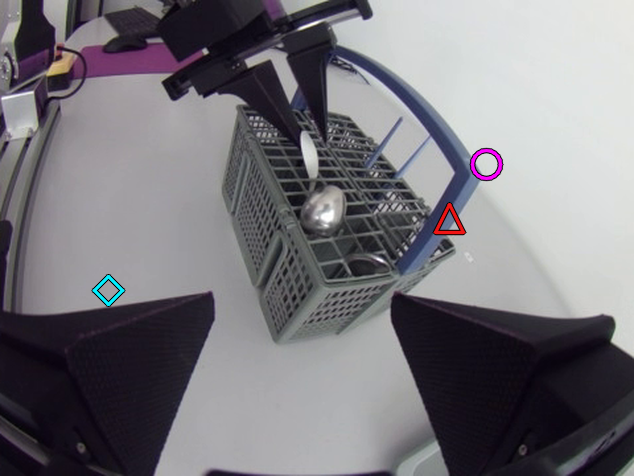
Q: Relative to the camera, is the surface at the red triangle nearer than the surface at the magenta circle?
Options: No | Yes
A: Yes
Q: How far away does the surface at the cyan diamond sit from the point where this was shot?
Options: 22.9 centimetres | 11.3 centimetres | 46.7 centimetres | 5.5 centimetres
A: 22.9 centimetres
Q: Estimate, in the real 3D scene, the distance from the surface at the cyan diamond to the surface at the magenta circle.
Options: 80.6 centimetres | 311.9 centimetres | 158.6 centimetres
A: 80.6 centimetres
